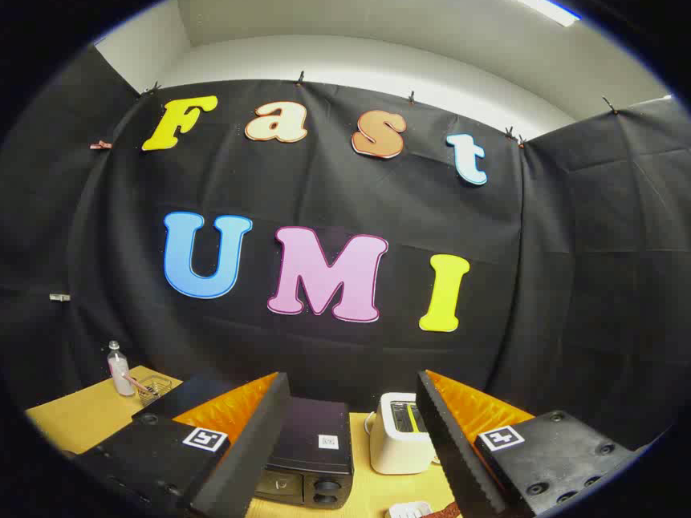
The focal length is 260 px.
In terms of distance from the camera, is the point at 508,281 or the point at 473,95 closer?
the point at 508,281

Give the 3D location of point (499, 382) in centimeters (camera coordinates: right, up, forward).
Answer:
(65.4, -59.6, 85.9)

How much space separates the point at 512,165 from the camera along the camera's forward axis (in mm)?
1018

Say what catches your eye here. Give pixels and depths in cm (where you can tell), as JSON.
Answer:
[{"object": "black toaster oven", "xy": [307, 459], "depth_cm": 24.3}, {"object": "wire basket", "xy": [154, 386]}, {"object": "small bottle", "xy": [117, 368]}, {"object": "white pop-up toaster", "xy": [399, 435], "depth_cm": 35.5}, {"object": "small white plate", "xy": [402, 514]}]

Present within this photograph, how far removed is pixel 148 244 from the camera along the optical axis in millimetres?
766

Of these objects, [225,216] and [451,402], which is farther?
[225,216]

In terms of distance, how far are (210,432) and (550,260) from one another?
1.199m

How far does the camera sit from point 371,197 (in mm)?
889

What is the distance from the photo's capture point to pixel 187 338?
0.751 m

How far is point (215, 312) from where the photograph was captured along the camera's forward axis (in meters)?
0.780

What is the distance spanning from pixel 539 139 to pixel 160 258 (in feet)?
6.016

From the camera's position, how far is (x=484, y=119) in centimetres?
107.3

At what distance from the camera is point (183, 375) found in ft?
2.384

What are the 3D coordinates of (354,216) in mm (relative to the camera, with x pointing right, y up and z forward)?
(29, 162, 870)

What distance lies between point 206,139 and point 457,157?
3.367 feet

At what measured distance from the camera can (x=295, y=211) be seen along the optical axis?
853mm

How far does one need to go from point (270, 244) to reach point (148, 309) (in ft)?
1.785
